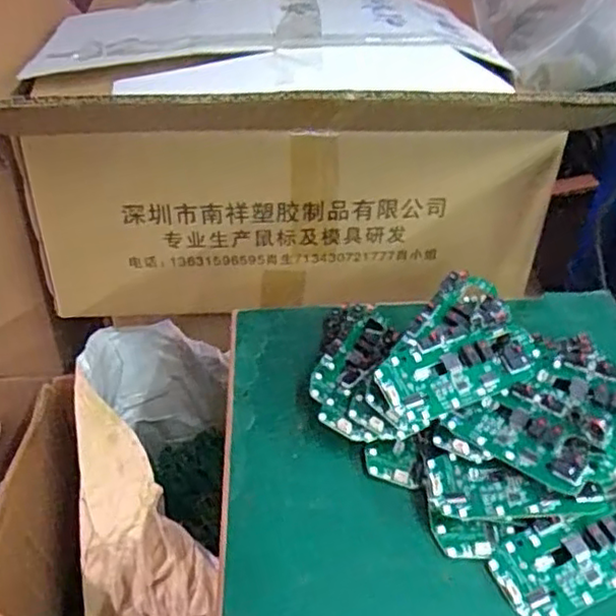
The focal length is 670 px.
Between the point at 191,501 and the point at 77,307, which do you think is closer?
the point at 77,307

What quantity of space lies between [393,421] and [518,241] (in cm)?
34.4

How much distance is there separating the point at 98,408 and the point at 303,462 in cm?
31.9

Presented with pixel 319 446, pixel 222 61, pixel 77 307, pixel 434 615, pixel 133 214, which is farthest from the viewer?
pixel 77 307

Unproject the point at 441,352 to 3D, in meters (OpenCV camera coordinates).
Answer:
(0.079, 0.026, 0.398)

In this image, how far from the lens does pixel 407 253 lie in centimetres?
67.2

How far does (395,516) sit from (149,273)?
37.7 cm

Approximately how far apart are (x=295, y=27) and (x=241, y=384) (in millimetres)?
349

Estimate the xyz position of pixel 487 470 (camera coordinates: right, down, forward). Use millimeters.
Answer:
(98, 89, 372)

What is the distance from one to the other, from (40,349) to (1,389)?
0.090 m

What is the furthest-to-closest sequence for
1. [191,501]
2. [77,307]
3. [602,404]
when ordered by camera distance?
[191,501]
[77,307]
[602,404]

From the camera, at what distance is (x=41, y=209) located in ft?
1.971

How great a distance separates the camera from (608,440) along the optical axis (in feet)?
1.176

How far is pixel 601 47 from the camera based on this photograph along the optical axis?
1.851 ft

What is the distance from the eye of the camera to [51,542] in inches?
28.23

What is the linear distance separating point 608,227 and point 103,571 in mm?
544

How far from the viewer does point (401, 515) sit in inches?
14.94

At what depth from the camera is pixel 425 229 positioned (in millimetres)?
656

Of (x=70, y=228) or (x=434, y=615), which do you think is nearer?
(x=434, y=615)

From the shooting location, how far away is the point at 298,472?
1.322 ft

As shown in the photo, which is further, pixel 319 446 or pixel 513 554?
pixel 319 446

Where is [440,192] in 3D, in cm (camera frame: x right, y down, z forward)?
(12.4, -10.8, 63.1)

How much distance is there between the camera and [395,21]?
0.615m
